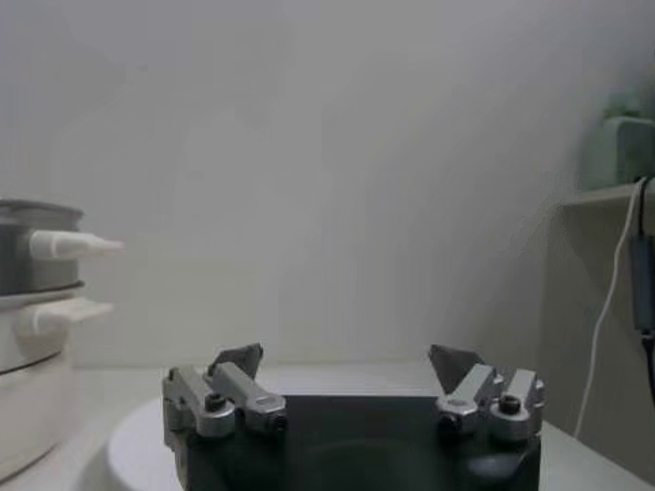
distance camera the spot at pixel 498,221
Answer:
809 mm
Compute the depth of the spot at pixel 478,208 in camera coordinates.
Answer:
801 mm
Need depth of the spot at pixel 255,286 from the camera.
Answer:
730 mm
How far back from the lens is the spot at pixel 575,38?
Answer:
831 mm
